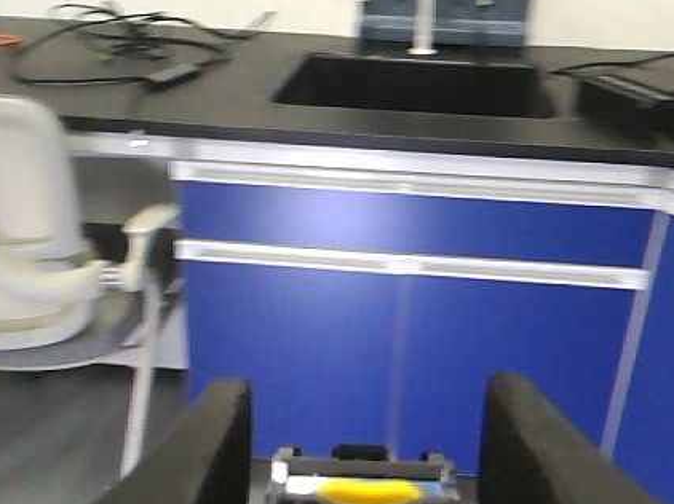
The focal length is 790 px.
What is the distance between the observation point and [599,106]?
131.8 centimetres

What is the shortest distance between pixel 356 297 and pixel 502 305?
25.1 cm

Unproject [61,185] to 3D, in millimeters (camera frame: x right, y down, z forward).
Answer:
(-390, -94, 1137)

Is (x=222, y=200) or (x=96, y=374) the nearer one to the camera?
(x=222, y=200)

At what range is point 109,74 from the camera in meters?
1.508

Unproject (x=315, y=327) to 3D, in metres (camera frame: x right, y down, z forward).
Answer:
(-0.039, 0.136, 1.413)

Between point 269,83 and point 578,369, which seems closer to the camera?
point 578,369

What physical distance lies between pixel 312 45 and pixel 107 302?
77.6cm

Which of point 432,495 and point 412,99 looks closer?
point 432,495

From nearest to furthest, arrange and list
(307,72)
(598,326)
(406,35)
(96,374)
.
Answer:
1. (598,326)
2. (307,72)
3. (406,35)
4. (96,374)

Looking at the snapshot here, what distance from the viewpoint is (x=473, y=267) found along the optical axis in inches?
52.01

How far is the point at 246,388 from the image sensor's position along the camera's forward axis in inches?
4.74

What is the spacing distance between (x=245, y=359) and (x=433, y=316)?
35.9cm

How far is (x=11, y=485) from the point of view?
1.612 m

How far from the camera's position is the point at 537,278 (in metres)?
1.316

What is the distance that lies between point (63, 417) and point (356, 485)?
183.7 cm

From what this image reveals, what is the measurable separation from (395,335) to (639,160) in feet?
1.660

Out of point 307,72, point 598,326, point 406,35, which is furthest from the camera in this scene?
point 406,35

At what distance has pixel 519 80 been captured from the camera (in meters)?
1.637

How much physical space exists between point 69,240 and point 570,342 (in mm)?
840

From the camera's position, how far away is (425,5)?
171.6 cm

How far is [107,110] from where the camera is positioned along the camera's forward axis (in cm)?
130.2

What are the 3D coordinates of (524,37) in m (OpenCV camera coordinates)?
(0.424, -0.487, 1.770)
